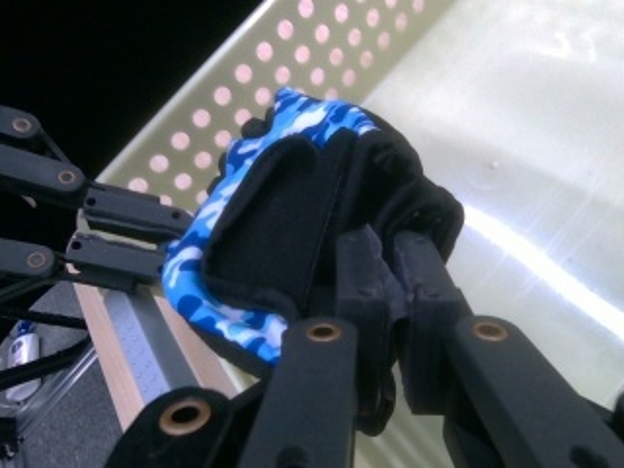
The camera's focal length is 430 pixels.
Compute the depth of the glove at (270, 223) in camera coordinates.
11.5 cm
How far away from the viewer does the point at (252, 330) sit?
9.2 cm
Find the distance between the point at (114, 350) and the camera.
27.7 cm
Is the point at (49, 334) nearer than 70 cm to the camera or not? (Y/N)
N
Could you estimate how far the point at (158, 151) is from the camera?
20.9 cm
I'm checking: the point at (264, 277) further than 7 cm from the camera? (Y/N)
Y
